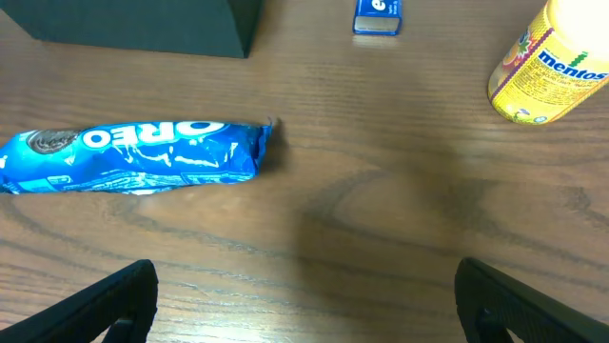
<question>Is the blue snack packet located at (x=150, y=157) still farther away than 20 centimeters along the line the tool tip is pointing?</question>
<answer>No</answer>
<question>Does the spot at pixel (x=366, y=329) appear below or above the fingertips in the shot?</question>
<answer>Below</answer>
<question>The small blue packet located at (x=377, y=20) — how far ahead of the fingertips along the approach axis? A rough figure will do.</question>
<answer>21 centimeters</answer>
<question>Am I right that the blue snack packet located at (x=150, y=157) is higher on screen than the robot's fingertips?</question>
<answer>Yes</answer>
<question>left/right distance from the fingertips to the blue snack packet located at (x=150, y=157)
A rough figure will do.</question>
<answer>9 centimeters left</answer>
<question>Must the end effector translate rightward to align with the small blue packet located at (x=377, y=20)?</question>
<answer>Yes</answer>
